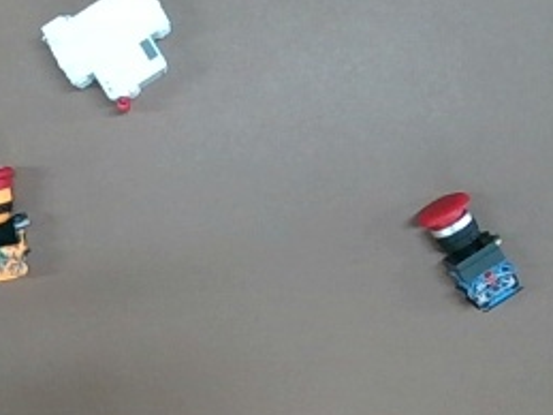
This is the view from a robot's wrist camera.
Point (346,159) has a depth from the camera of 59.5 cm.
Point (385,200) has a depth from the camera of 59.9 cm.
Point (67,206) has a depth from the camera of 57.7 cm.
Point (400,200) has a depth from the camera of 60.0 cm.
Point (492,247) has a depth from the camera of 58.0 cm.
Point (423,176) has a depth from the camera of 60.0 cm.
